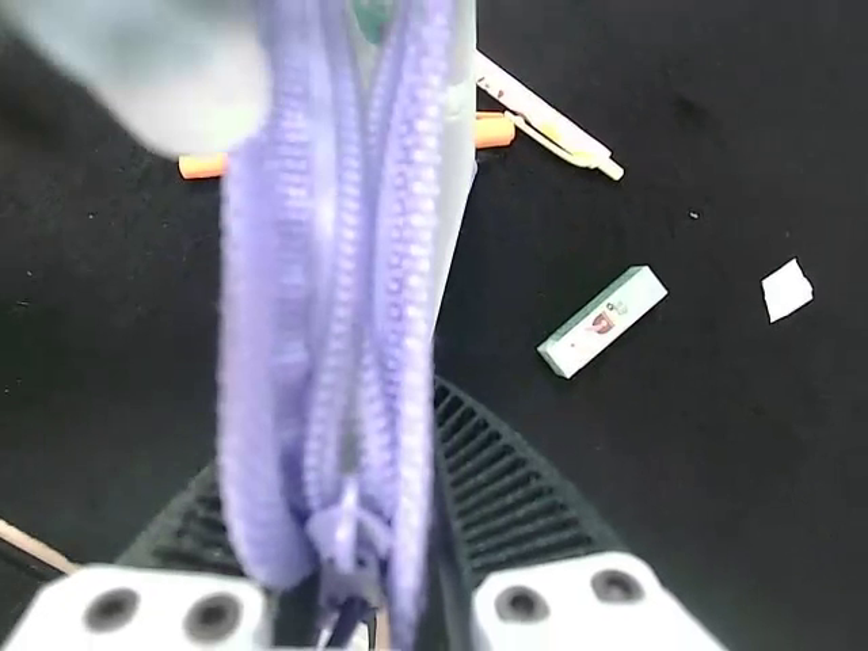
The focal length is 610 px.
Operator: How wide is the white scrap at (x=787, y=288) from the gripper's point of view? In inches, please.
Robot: That'd be about 0.9 in.
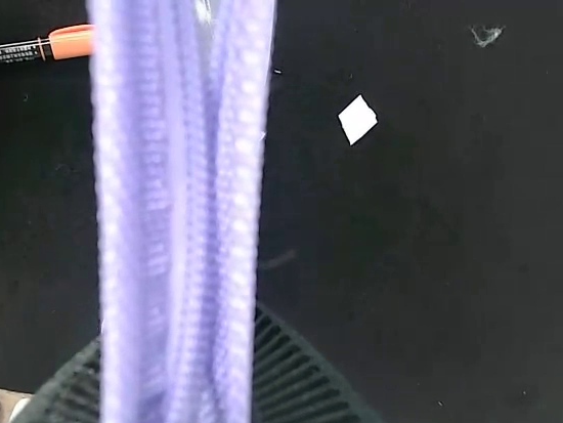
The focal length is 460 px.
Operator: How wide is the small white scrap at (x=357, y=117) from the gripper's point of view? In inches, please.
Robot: That'd be about 0.9 in.
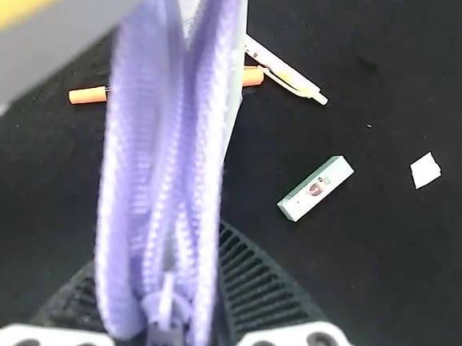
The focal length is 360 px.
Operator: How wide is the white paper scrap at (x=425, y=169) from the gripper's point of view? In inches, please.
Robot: That'd be about 0.9 in.
